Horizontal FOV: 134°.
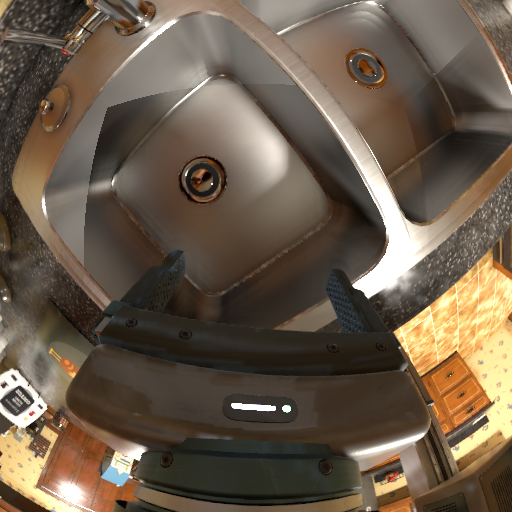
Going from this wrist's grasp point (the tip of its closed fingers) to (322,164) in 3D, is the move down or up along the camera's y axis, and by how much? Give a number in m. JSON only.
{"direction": "up", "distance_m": 0.143}

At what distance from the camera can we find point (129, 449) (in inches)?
1.57

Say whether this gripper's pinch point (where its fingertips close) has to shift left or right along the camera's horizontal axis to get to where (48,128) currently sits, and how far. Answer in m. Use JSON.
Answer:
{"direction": "left", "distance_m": 0.274}

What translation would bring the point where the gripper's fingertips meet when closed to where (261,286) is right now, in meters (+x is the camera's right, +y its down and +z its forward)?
(0.009, 0.043, 0.222)

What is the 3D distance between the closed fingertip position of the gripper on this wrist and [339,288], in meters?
0.061

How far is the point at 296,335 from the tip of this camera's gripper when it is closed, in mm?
93

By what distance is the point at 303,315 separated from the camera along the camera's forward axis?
0.881 feet

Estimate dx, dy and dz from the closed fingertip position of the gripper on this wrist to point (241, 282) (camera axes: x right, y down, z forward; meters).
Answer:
(-0.031, 0.043, 0.283)

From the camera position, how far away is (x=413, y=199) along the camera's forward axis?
265mm

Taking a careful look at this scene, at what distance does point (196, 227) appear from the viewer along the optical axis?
1.323 feet

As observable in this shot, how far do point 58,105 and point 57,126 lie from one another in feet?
0.094

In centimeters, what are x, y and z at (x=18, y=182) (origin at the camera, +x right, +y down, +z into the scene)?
(-38.9, -12.0, 19.1)

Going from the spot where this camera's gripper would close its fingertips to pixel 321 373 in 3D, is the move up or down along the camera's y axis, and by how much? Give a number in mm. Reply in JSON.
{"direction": "down", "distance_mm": 25}

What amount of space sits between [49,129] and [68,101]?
0.048m

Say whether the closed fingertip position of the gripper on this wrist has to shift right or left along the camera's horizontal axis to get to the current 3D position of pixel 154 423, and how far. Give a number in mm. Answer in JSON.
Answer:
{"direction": "left", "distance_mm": 25}

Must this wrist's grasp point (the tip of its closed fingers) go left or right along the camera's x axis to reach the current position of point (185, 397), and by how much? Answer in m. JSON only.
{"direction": "left", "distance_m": 0.019}

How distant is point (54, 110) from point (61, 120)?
0.89 inches

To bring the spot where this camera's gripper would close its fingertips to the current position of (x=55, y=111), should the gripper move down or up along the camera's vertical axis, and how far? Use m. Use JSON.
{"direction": "up", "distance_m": 0.195}

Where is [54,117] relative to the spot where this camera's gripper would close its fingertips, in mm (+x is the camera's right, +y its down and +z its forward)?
(-258, -188, -10)

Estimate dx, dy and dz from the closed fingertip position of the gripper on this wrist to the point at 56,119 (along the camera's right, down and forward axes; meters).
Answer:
(-0.254, -0.184, -0.008)
